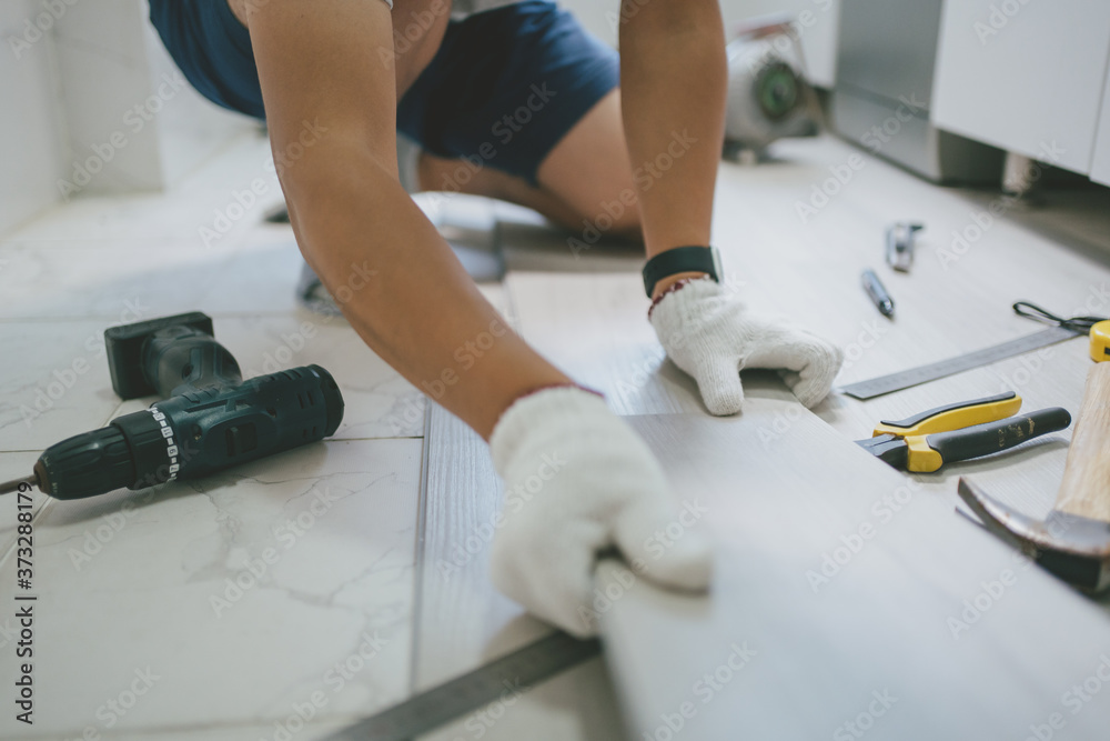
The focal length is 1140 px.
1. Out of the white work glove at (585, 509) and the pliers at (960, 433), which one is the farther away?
the pliers
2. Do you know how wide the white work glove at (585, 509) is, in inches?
about 4.1 inches
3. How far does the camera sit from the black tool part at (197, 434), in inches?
about 29.7 inches
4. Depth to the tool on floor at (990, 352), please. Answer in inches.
about 38.4 inches
